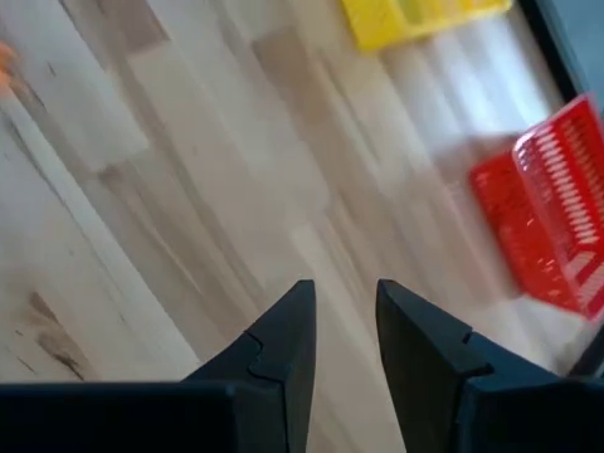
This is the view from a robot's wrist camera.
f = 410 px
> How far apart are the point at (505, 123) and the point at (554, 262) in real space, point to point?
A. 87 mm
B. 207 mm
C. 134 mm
C
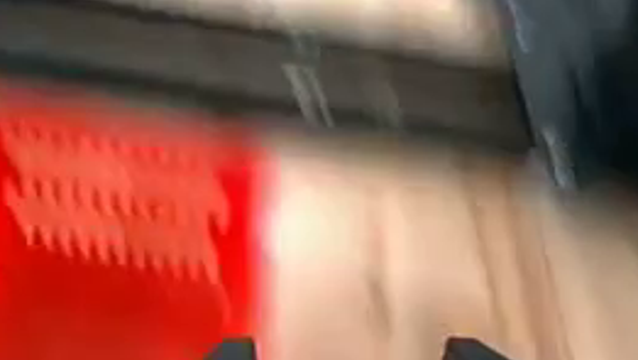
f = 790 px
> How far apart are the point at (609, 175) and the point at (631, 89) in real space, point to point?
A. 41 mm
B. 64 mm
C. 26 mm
A
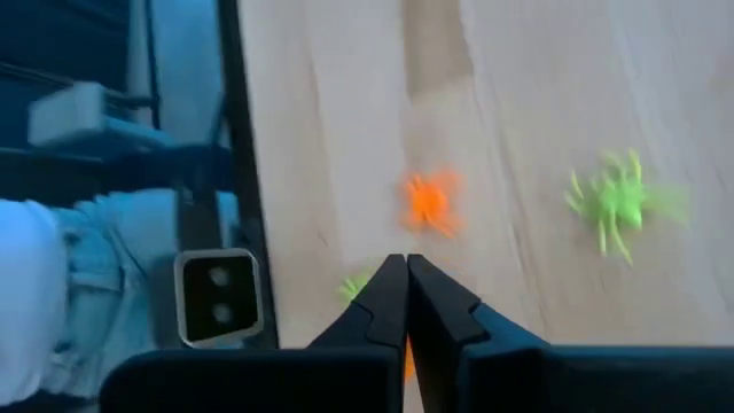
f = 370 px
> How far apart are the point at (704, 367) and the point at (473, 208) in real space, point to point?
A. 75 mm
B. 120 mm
B
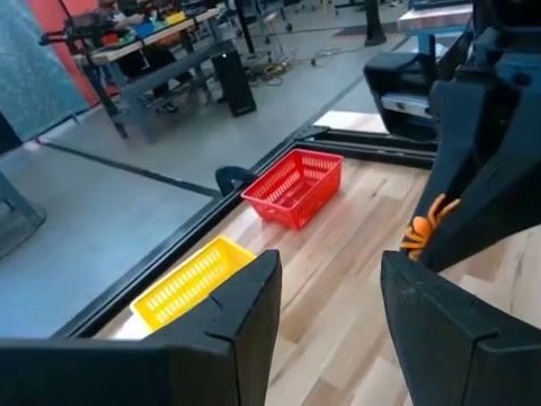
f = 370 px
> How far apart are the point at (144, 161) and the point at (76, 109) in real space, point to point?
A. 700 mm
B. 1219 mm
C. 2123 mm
C
